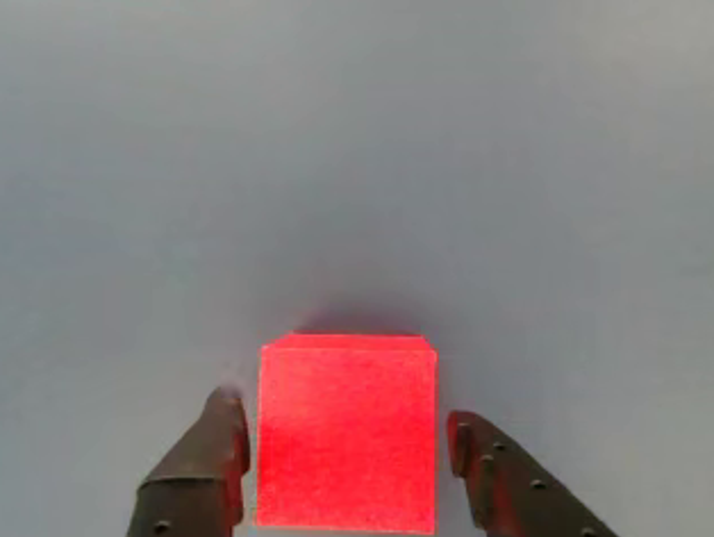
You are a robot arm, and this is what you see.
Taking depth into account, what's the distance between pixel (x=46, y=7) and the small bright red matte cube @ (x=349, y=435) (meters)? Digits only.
0.140
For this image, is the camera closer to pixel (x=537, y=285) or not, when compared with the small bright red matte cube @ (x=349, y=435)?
No
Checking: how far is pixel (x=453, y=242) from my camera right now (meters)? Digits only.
0.152
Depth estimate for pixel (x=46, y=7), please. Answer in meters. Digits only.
0.151
